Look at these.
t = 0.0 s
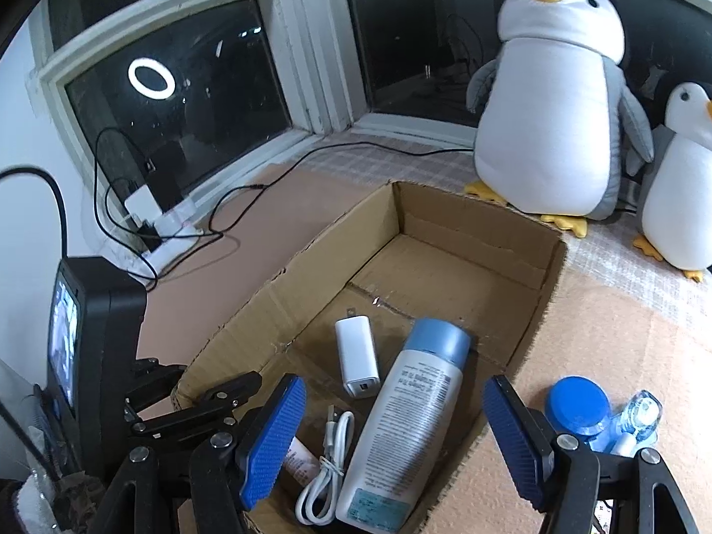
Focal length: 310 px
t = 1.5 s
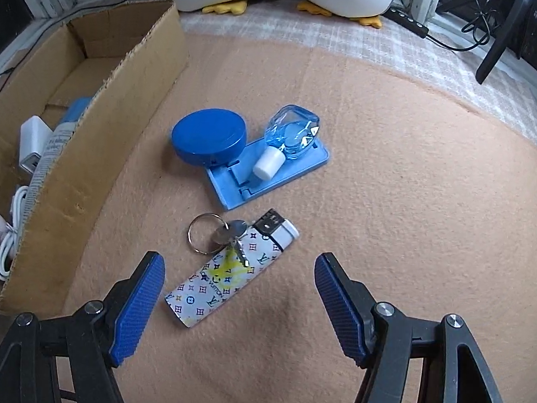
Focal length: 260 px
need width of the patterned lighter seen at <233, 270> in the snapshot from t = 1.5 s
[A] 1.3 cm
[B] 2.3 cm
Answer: [B]
